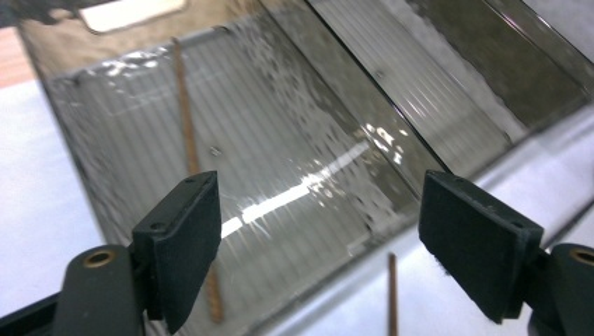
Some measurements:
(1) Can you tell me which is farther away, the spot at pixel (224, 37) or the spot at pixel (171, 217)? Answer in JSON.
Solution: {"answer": "spot at pixel (224, 37)"}
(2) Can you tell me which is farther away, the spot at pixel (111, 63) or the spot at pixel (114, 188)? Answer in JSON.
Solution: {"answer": "spot at pixel (111, 63)"}
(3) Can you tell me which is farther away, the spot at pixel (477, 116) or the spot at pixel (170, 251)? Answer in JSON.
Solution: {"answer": "spot at pixel (477, 116)"}
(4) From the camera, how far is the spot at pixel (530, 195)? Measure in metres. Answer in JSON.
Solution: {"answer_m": 0.276}
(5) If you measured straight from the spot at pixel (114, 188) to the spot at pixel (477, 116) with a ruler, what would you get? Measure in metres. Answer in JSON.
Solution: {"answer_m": 0.336}
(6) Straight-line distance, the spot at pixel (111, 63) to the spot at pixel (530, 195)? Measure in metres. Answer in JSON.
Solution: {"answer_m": 0.401}
